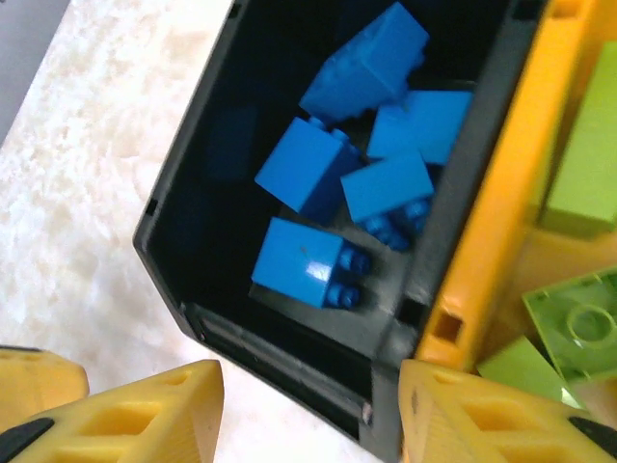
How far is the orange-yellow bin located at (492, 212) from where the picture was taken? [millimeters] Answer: Approximately 95mm.
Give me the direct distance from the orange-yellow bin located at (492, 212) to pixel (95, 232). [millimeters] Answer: Approximately 294mm.
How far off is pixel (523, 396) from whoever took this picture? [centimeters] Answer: Approximately 7.0cm.
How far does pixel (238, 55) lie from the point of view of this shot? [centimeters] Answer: Approximately 16.0cm.
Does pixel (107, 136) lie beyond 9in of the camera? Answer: Yep.
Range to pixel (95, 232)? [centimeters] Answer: Approximately 29.6cm.
